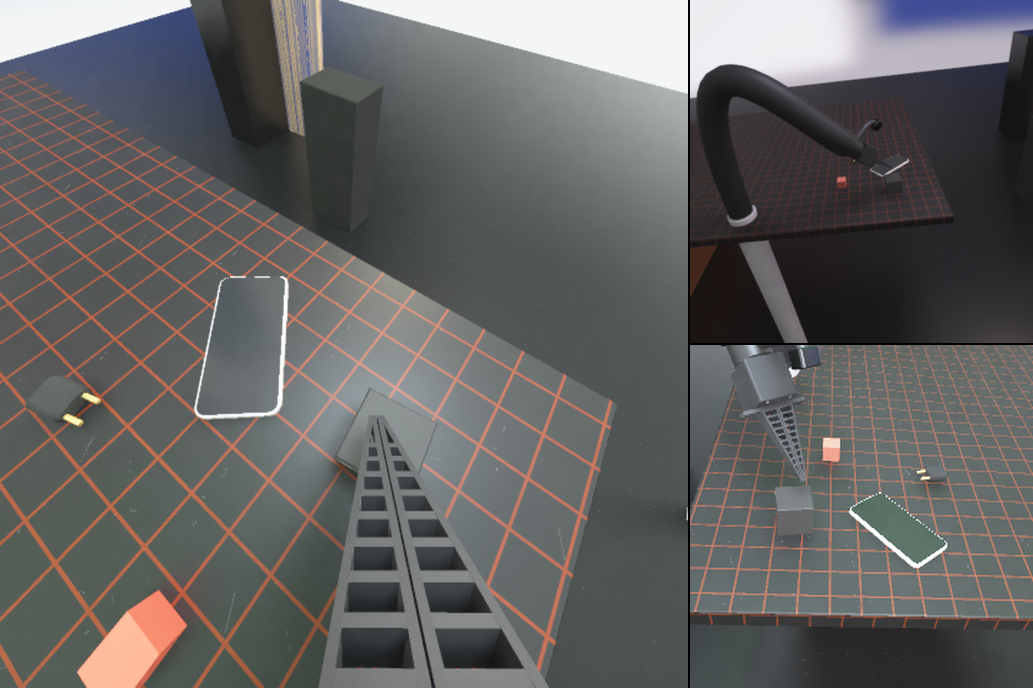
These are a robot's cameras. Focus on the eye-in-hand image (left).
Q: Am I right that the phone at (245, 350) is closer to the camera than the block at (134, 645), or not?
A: no
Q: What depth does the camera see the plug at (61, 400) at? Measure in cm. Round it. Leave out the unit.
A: 21
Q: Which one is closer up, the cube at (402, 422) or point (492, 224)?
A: cube at (402, 422)
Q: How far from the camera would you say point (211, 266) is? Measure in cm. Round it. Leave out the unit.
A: 29
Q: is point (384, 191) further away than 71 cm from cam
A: yes
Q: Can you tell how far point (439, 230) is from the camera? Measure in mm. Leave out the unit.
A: 1551
